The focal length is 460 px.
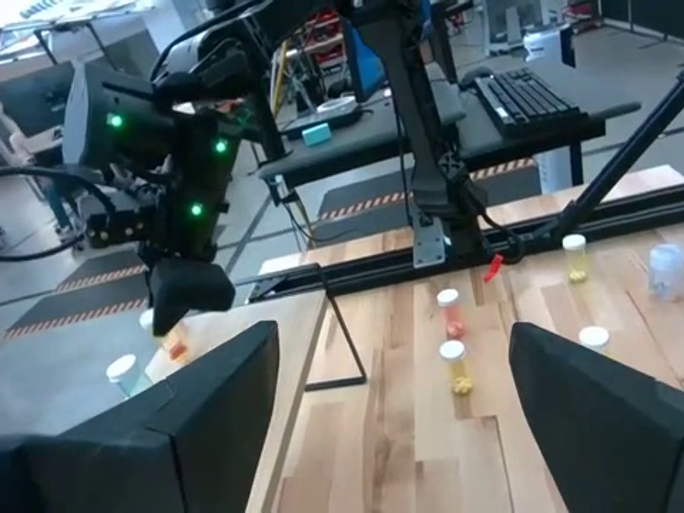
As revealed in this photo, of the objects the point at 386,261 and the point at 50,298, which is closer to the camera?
the point at 386,261

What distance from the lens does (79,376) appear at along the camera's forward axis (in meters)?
2.470

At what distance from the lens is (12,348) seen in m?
3.036

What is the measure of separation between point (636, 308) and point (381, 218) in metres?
2.295

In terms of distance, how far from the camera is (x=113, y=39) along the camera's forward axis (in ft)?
14.298

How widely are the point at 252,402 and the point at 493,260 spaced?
25.56 inches

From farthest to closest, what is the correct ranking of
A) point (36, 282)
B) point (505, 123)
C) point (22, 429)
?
1. point (36, 282)
2. point (22, 429)
3. point (505, 123)

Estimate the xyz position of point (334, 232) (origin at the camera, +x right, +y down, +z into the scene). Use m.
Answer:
(-0.045, -0.143, 2.837)

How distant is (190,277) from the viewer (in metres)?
0.362

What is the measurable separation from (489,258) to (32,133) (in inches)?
155.53

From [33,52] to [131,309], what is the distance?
298.3 centimetres

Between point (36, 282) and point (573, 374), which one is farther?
point (36, 282)

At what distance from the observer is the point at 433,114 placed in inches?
23.08

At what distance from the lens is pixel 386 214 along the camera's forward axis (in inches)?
110.48

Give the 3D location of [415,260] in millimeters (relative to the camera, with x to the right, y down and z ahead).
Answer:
(117, 6, 730)

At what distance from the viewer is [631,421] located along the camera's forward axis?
2.56 inches

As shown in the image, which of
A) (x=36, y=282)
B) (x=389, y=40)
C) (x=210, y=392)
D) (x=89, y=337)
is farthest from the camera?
(x=36, y=282)

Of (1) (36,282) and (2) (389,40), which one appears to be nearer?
(2) (389,40)

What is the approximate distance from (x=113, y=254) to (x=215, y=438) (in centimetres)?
424.0

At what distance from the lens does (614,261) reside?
23.74 inches

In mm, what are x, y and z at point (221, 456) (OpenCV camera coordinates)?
(-19, 32, 74)

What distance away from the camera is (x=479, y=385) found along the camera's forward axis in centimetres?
51.2

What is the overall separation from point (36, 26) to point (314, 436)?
5.053 meters
